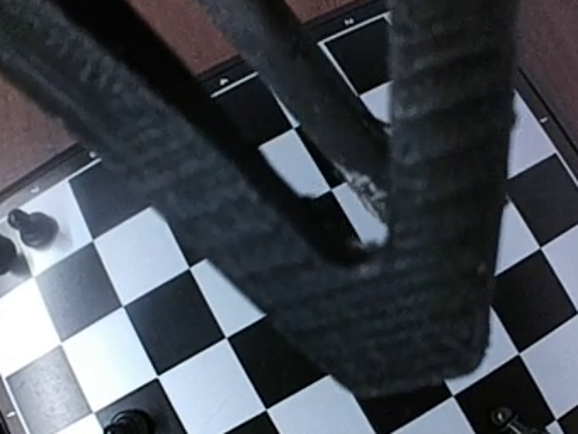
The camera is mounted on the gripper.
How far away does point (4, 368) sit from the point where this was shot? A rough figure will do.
Approx. 9 inches.
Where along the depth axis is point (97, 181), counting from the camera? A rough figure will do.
Approx. 9 inches.
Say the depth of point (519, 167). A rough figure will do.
Approx. 9 inches.
